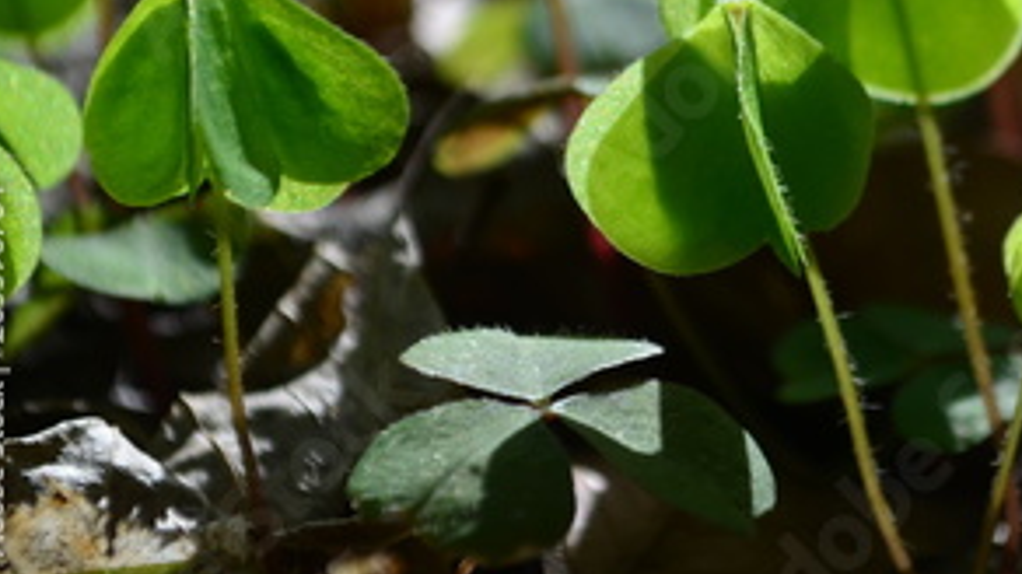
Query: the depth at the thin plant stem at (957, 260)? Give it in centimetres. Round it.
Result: I'd estimate 26 centimetres.
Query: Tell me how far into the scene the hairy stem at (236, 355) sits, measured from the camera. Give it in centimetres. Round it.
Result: The camera is 25 centimetres from the hairy stem at (236, 355).
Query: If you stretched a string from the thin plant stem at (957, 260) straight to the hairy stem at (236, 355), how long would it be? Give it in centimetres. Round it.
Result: I'd say 6 centimetres.
